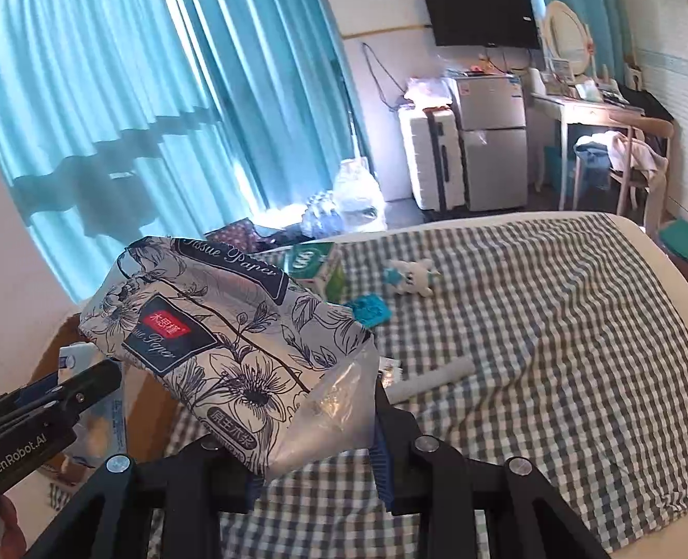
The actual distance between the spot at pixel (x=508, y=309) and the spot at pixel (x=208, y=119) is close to 208.6cm.
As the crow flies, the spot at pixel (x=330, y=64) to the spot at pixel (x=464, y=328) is 195.4cm.
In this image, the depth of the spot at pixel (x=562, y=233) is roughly 48.1cm.
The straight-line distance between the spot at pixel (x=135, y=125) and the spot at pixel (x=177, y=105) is 49.0cm.
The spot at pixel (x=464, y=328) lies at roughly 41.4cm from the camera.
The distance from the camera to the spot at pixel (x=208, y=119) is 179.1cm.
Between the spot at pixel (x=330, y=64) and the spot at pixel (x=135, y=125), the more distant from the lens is the spot at pixel (x=330, y=64).
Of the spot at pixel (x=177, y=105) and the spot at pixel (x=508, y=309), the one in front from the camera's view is the spot at pixel (x=508, y=309).
